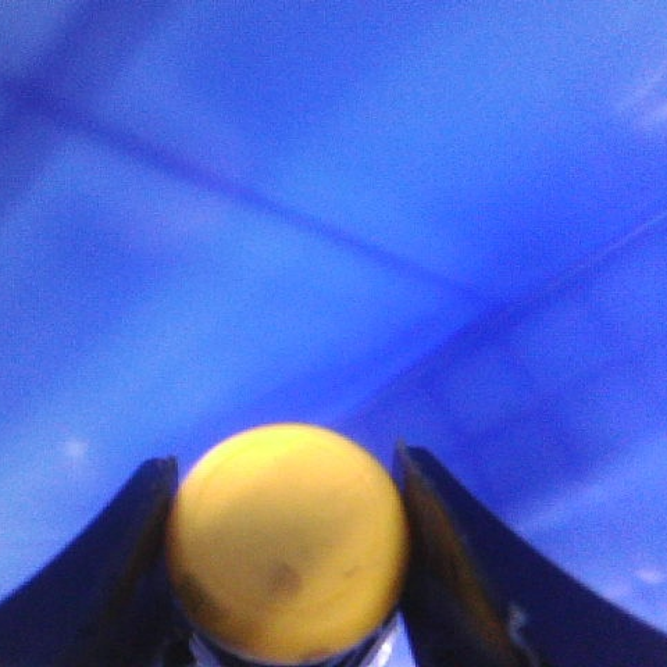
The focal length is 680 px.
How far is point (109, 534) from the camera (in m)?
0.088
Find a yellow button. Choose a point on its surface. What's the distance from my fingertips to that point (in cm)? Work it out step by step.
Where the fingertips would meet: at (290, 505), depth: about 11.7 cm
Yellow button: at (286, 541), depth: about 10.1 cm
Ahead = object depth - fingertip depth = 10.1 - 11.7 = -1.6 cm
Right of the fingertips: about -0.1 cm
Down from the fingertips: about 0.1 cm
Distance = sqrt(ahead^2 + right^2 + down^2) = sqrt((-1.6)^2 + (-0.1)^2 + 0.1^2) = 1.6 cm
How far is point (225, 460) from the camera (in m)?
0.109
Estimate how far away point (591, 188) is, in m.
0.135
